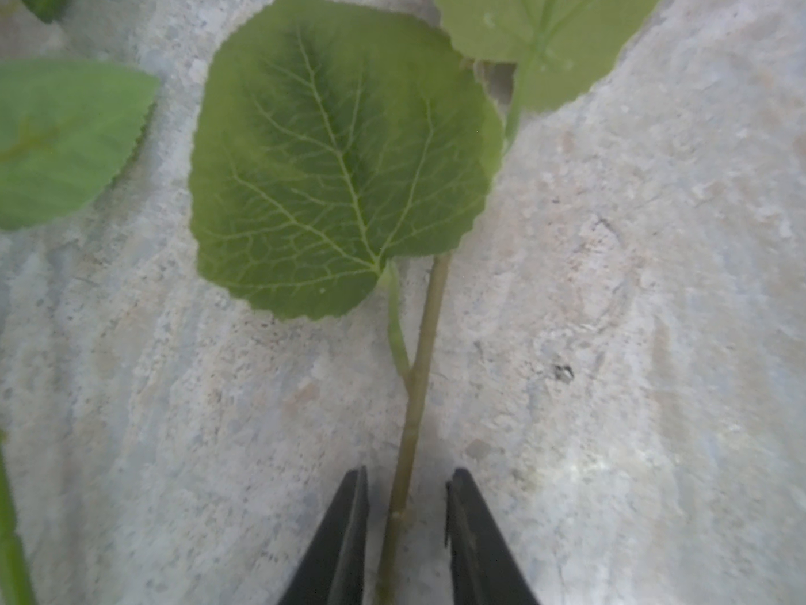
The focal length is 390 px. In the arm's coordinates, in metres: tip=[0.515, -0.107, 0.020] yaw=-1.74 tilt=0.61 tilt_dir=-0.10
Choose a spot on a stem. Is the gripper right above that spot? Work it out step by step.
Stem: pixel (437, 282)
Where the gripper would land: (405, 484)
Offset right in the image ≈ 0.009 m
Offset up in the image ≈ 0.048 m
Image right, in the arm's axes = (cos(yaw), sin(yaw)) = (cos(-1.74), sin(-1.74)) = (-0.168, -0.986)
Image up, in the arm's axes = (-sin(yaw), cos(yaw)) = (0.986, -0.168)
Move = offset right × image right + offset up × image up = 0.009 × (-0.168, -0.986) + 0.048 × (0.986, -0.168) = (0.046, -0.017) m
New position = tip + move = (0.515, -0.107) + (0.046, -0.017) = (0.561, -0.124) m
Distance to move = √(0.046² + (-0.017)²) = 0.049 m
Lined up (within 0.02 m)? 0.049 ≥ 0.02, so no
